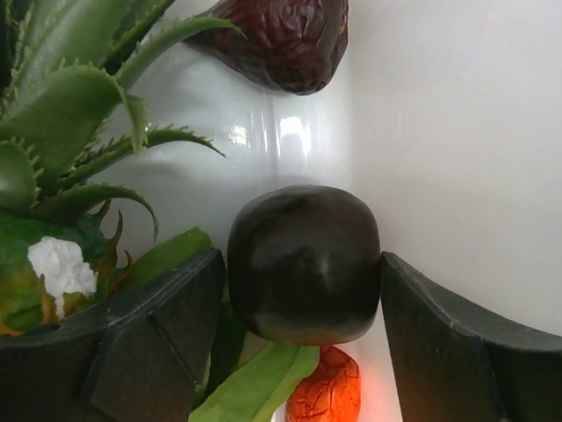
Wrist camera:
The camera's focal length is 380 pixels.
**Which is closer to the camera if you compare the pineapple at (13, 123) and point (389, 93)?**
The pineapple at (13, 123)

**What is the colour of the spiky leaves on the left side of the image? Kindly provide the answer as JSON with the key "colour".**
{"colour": "green"}

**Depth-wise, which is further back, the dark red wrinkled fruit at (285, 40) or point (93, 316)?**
The dark red wrinkled fruit at (285, 40)

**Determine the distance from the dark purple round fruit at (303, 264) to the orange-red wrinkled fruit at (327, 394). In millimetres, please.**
Around 74 millimeters

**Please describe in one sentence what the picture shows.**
A gripper is positioned around a dark, rounded object on a white surface, with spiky green leaves and wrinkled reddish objects nearby.

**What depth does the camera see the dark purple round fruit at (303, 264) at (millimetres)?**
Around 126 millimeters

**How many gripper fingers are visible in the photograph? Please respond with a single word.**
Two

